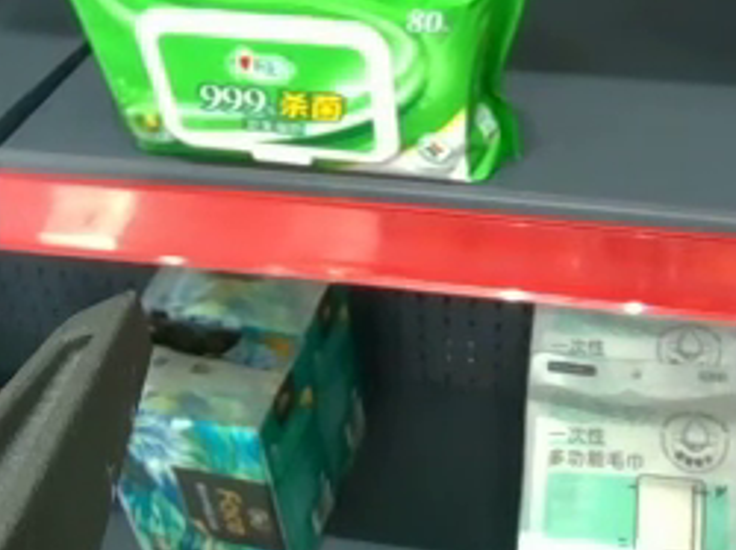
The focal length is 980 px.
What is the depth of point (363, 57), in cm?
39.4
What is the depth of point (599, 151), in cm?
46.5
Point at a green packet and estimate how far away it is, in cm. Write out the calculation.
Location: (298, 39)
Edges: (86, 34), (506, 51)
Size in pixels = sqrt((506 - 86)^2 + (51 - 34)^2) = 420 px
Physical size ≈ 17.9 cm
Depth = focal length * physical size / size in pixels = 980 * 17.9 / 420 = 41.8 cm
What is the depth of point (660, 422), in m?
0.710
